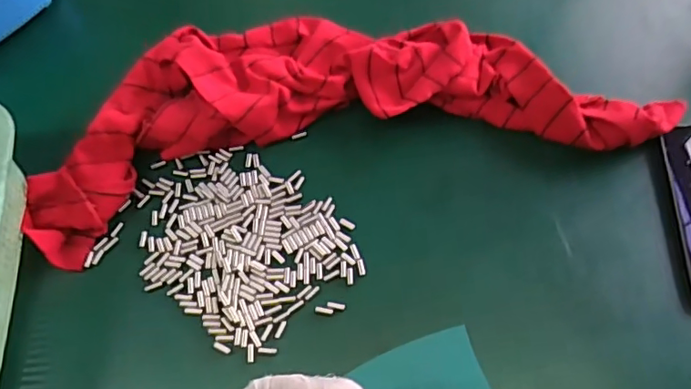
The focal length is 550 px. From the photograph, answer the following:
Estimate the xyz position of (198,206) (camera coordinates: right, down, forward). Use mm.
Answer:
(-121, 10, 457)

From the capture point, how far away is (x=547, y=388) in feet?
1.272

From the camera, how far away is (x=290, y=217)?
450 mm

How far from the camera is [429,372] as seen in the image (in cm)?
39.0

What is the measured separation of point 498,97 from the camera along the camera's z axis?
0.474 m

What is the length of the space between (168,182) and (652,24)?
48.1 cm

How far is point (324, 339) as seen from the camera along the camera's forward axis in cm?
40.4

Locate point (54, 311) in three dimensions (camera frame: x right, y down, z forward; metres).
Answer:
(-0.223, 0.089, 0.426)

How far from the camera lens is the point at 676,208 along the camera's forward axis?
431mm

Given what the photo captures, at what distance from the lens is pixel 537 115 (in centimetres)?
46.1

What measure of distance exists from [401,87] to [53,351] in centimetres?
34.4

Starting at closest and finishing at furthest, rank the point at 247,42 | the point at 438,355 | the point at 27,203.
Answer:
the point at 438,355, the point at 27,203, the point at 247,42

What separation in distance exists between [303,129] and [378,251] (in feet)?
0.428

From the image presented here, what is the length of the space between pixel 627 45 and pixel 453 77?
0.204 meters

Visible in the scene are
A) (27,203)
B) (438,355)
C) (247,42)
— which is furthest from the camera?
(247,42)

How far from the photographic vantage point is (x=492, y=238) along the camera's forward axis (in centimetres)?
43.8

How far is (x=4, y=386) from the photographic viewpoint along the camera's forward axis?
0.391 meters

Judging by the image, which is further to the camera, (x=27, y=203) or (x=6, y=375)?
(x=27, y=203)

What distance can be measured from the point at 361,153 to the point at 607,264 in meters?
0.214

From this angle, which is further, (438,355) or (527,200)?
(527,200)

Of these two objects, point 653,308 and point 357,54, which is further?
point 357,54

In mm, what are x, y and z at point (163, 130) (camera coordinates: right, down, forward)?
(-147, -52, 450)

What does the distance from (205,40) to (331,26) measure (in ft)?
0.372
